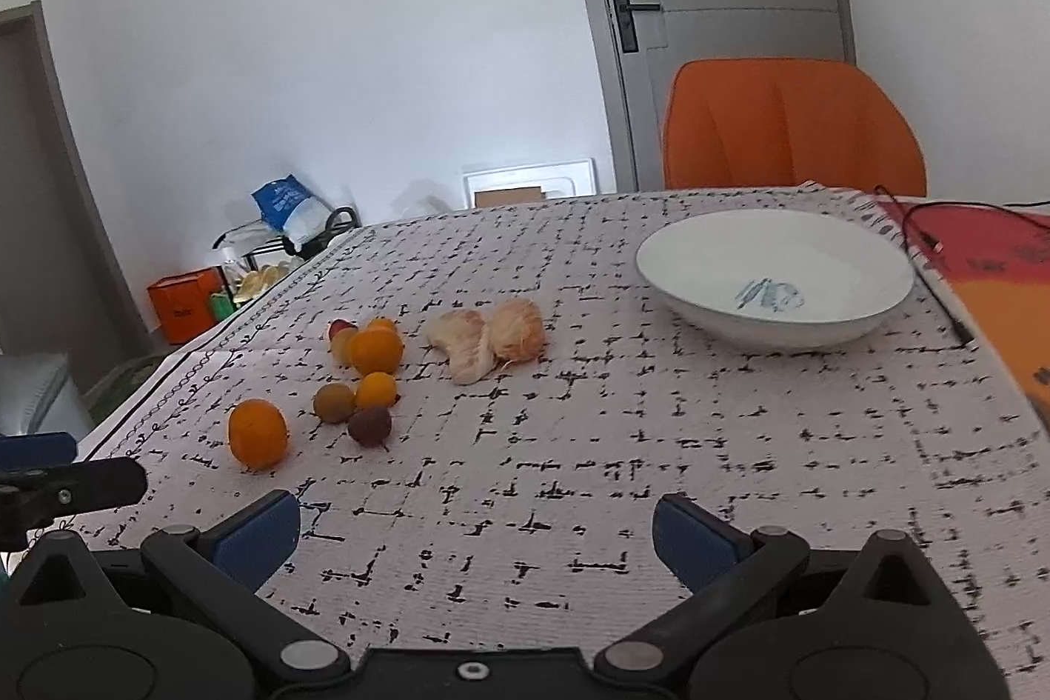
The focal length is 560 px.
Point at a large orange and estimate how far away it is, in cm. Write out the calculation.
Position in the image: (258, 435)
Opposite edges: (258, 399), (258, 470)
Span in pixels = 470 − 399 = 71 px
Real span ≈ 4.2 cm
Distance from the camera = focal length × real span ÷ span in pixels = 560 × 4.2 ÷ 71 = 33.1 cm
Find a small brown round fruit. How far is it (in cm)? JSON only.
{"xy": [332, 401], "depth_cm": 33.9}
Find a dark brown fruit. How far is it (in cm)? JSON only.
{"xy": [369, 428], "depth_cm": 31.0}
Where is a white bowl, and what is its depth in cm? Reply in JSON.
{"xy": [780, 281], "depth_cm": 37.0}
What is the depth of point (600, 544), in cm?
22.2
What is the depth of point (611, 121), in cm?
166.0
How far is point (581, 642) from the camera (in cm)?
18.3
